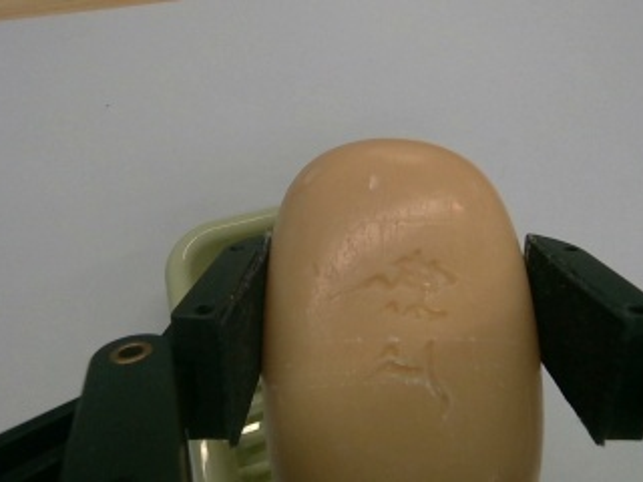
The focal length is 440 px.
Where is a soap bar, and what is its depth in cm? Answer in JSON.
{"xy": [402, 366], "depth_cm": 7.3}
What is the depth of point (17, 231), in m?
0.192
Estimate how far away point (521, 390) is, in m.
0.078
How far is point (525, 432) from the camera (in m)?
0.076
